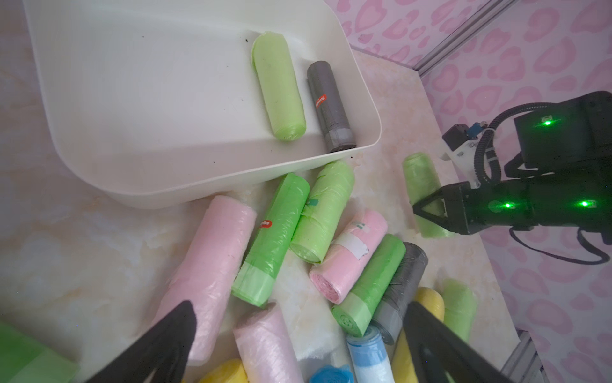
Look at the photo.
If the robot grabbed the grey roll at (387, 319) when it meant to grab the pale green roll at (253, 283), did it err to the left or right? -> right
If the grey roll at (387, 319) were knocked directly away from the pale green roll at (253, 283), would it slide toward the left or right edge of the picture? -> right
